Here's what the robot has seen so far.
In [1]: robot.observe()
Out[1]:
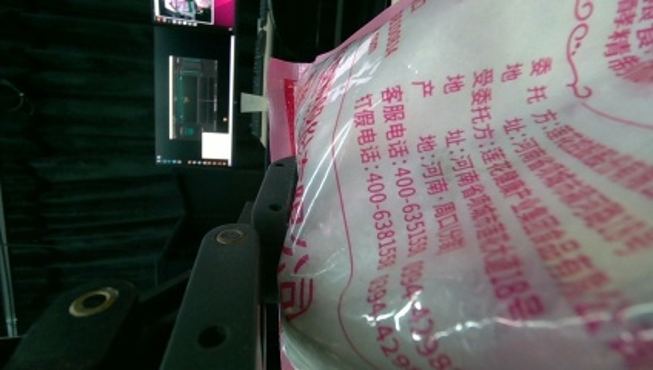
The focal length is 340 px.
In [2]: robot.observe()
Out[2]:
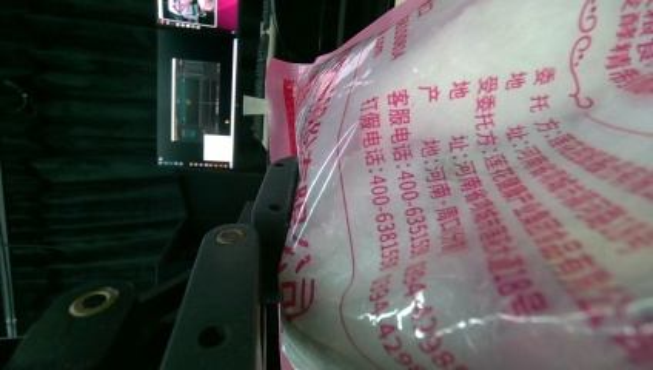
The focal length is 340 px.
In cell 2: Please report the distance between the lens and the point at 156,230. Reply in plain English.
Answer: Somewhere near 2.46 meters.
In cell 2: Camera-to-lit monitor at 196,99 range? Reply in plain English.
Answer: The camera is 2.03 meters from the lit monitor at 196,99.
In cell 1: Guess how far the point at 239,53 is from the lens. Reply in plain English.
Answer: I'd estimate 2.05 meters.
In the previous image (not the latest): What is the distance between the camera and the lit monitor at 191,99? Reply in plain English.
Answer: It's about 2.03 meters away.
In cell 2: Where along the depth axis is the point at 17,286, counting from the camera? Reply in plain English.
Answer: Around 2.34 meters.
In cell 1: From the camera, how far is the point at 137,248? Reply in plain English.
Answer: 2.46 meters, roughly.
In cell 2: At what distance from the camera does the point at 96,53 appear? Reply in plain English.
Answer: That's 2.13 meters.
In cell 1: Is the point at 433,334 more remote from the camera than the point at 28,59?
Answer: no
